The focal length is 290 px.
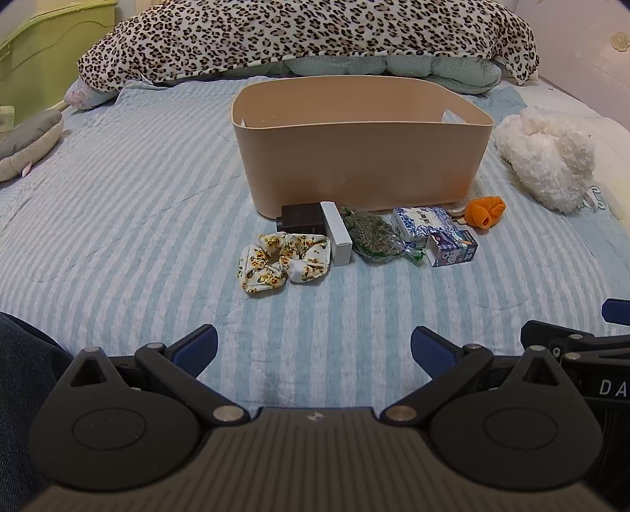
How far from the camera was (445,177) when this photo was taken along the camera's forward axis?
29.4cm

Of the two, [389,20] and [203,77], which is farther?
[203,77]

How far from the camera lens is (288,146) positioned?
0.803ft

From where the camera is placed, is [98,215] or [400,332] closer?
[400,332]

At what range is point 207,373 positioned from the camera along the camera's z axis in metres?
0.207

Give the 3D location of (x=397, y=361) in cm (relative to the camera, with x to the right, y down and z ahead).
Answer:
(6.5, 8.3, 21.6)

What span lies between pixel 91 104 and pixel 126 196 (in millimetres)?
758

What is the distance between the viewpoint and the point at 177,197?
34.5 centimetres

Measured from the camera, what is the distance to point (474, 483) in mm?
35

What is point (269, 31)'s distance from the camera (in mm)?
622

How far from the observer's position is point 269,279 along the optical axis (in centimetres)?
24.5

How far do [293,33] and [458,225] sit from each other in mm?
685

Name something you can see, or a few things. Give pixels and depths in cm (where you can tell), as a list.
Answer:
- white box (337, 232): 26.1 cm
- white fluffy toy (547, 157): 31.0 cm
- tan plastic bin (362, 166): 26.9 cm
- cartoon box (452, 245): 26.1 cm
- green cabinet (35, 59)
- orange cloth (484, 210): 29.9 cm

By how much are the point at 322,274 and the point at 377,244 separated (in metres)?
0.059

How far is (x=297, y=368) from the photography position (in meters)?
0.212

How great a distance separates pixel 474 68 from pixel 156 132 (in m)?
0.858

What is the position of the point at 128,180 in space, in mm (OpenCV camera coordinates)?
(-289, -118, 378)

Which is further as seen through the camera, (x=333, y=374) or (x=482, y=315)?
(x=482, y=315)
